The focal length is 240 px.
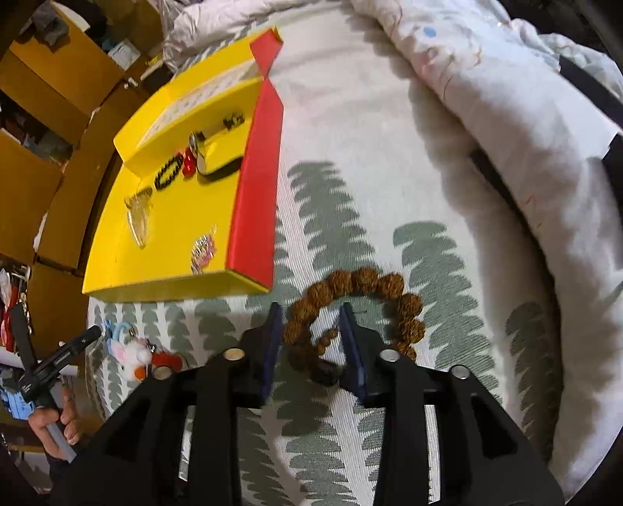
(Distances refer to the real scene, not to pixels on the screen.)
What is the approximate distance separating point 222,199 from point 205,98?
20.3 cm

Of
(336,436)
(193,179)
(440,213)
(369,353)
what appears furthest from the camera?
(193,179)

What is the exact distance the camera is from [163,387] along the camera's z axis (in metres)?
0.056

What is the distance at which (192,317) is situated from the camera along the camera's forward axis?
0.215 metres

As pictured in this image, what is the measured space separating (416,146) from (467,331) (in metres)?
0.174

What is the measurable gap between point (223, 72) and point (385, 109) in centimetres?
38.0

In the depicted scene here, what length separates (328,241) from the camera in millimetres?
190

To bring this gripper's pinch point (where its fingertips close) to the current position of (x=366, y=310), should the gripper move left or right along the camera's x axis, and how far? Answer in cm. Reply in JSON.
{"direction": "right", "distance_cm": 4.2}

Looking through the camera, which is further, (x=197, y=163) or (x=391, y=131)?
(x=197, y=163)

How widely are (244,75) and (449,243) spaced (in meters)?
0.357

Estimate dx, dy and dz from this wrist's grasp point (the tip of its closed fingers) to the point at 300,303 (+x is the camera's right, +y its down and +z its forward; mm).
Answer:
(-6, 2, 41)

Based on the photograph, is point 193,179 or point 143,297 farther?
point 193,179

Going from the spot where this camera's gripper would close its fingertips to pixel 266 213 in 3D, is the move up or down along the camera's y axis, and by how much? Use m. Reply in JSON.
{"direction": "up", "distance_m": 0.067}

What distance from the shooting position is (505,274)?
14.3 cm

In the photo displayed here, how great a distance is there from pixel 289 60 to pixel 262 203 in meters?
0.306

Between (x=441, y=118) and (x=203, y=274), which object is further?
(x=441, y=118)

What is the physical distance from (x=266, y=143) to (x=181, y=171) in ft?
0.588

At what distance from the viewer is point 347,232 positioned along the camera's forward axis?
0.617 ft

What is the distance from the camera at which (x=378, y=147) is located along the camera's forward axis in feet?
0.709

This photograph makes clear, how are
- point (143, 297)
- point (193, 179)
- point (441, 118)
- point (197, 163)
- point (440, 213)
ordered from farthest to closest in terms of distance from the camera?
point (193, 179) > point (197, 163) > point (143, 297) > point (441, 118) > point (440, 213)

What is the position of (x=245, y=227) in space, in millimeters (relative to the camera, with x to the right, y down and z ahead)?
(-42, -16, 161)

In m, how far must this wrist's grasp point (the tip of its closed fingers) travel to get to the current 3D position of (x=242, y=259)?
0.057

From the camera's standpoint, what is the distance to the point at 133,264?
28.5cm

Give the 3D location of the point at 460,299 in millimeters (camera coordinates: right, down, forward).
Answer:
(112, 36, 149)

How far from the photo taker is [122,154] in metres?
0.335

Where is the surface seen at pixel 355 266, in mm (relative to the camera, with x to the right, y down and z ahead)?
(36, 12, 176)

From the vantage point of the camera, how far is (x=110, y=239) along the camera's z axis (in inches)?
12.31
